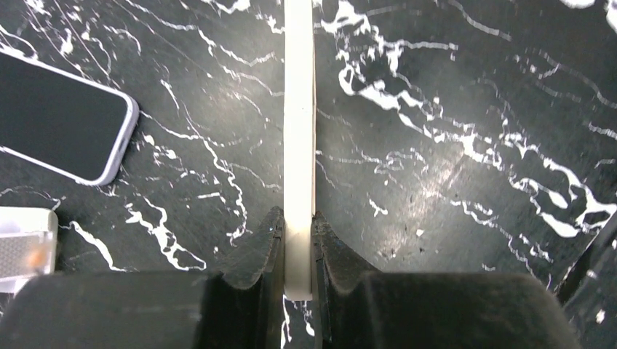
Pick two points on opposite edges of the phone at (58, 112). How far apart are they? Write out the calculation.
True size ≈ 7.5 cm
Opposite edges: (39, 165), (72, 75)
Size in pixels = √((72 - 39)² + (165 - 75)²) = 96 px
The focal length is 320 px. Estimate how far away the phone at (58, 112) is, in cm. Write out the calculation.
Depth = focal length × true size / size in pixels = 320 × 7.5 / 96 = 25.0 cm
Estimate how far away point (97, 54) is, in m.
0.257
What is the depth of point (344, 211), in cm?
23.3
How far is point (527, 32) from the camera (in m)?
0.231
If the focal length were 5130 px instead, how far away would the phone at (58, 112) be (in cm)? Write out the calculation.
Depth = focal length × true size / size in pixels = 5130 × 7.5 / 96 = 400.8 cm
